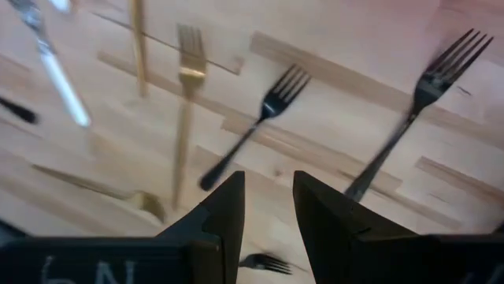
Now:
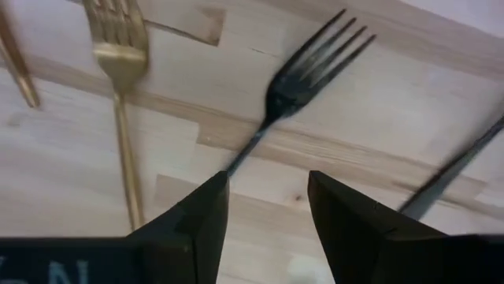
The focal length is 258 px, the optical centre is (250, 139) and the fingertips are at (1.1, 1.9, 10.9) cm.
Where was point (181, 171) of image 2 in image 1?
[209, 144]
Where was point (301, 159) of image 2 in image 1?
[279, 146]
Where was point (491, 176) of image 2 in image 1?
[403, 175]
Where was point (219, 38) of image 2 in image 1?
[240, 72]
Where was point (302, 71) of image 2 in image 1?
[280, 92]
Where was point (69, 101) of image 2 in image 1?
[160, 96]
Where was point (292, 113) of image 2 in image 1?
[274, 116]
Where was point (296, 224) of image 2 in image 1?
[276, 194]
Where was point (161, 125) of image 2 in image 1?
[204, 115]
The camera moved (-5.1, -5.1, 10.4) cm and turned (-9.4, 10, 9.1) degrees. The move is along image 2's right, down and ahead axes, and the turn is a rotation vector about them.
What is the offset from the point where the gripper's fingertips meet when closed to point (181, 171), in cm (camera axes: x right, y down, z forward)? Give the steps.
In image 1: (209, 144)
Lens distortion: small
With the camera's turn undone = (209, 144) rotated by (9.4, -10, -9.1) degrees = (158, 111)
Shift in y = 111 - 171 = -60 px
Pixels from centre = 111 - 139 = -28 px
Depth = (focal length · move down - pixels from centre · move ahead) / shift = (258 · (-5.1) - (-28) · 10.4) / (-60) = (-1315.8 - (-291.2)) / (-60) = -1024.6 / (-60) = 17.1 cm
Right of the camera = (x - centre x) · depth / focal length = (181 - 250) · 17.1 / 258 = -4.6 cm
Down from the camera = (y - centre y) · depth / focal length = (171 - 139) · 17.1 / 258 = 2.1 cm
Offset = (right, down, depth) - fingertips = (-4.6, 2.1, 17.1) - (1.1, 1.9, 10.9) = (-5.7, 0.2, 6.2) cm
Between the fingers? no
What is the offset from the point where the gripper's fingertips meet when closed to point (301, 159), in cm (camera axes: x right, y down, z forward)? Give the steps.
In image 1: (279, 146)
Lens distortion: small
With the camera's turn undone = (279, 146) rotated by (9.4, -10, -9.1) degrees = (231, 102)
Shift in x = 231 - 301 = -70 px
Pixels from centre = 231 - 250 = -19 px
Depth = (focal length · move right - pixels from centre · move ahead) / shift = (258 · (-5.1) - (-19) · 10.4) / (-70) = (-1315.8 - (-197.6)) / (-70) = -1118.2 / (-70) = 16.0 cm
Right of the camera = (x - centre x) · depth / focal length = (301 - 250) · 16.0 / 258 = 3.2 cm
Down from the camera = (y - centre y) · depth / focal length = (159 - 139) · 16.0 / 258 = 1.2 cm
Offset = (right, down, depth) - fingertips = (3.2, 1.2, 16.0) - (1.1, 1.9, 10.9) = (2.1, -0.7, 5.1) cm
Between the fingers? no
